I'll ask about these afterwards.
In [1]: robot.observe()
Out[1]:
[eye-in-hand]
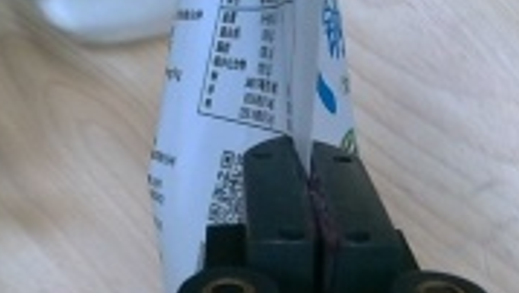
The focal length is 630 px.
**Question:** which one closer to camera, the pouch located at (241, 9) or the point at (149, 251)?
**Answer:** the pouch located at (241, 9)

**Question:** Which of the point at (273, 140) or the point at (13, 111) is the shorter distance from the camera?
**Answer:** the point at (273, 140)

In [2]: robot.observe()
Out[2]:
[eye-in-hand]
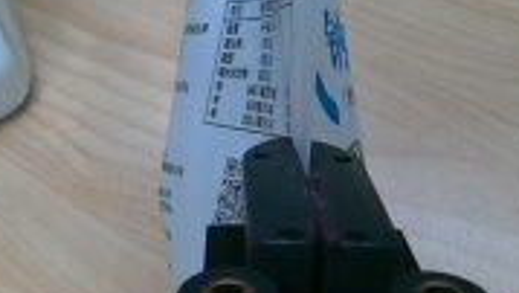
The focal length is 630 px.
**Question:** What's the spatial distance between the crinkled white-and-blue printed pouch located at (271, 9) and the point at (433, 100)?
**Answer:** 126 millimetres

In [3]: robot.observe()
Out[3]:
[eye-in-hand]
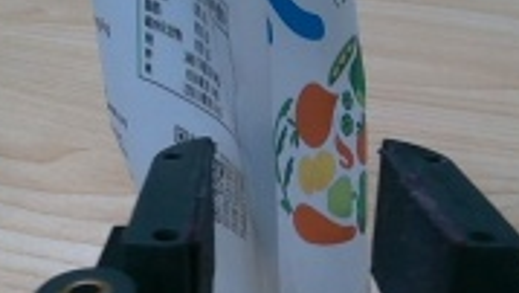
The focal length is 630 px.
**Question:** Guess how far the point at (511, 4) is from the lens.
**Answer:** 310 millimetres

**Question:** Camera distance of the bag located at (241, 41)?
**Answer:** 87 millimetres

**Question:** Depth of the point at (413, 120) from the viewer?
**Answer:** 246 millimetres

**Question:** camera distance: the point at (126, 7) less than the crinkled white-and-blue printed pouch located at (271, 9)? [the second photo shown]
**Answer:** no

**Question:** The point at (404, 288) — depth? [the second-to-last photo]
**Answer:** 74 millimetres

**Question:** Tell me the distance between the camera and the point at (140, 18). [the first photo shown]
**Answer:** 236 millimetres

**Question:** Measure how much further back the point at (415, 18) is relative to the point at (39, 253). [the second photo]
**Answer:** 40 millimetres

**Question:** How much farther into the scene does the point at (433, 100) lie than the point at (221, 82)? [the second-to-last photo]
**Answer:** 100 millimetres

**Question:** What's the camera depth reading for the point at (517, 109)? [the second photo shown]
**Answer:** 233 millimetres

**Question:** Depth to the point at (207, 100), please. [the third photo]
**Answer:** 101 millimetres

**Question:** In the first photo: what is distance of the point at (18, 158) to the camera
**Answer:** 254 millimetres

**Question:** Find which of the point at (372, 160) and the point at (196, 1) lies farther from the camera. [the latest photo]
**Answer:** the point at (372, 160)

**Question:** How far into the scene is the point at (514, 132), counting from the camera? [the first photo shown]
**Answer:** 251 millimetres

